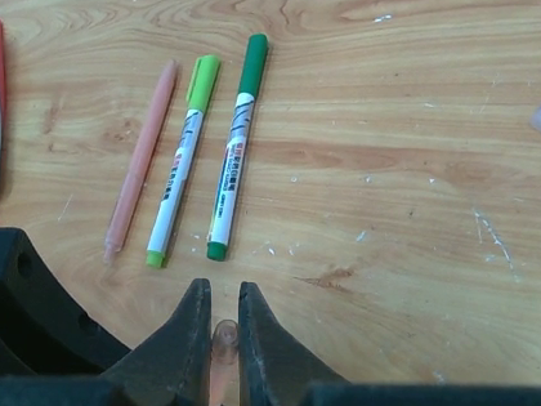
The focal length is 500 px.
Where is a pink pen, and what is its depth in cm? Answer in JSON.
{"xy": [128, 197], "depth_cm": 31.1}
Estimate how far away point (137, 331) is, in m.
0.278
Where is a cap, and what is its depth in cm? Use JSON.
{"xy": [217, 250], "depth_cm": 26.2}
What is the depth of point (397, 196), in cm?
23.1
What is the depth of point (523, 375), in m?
0.181
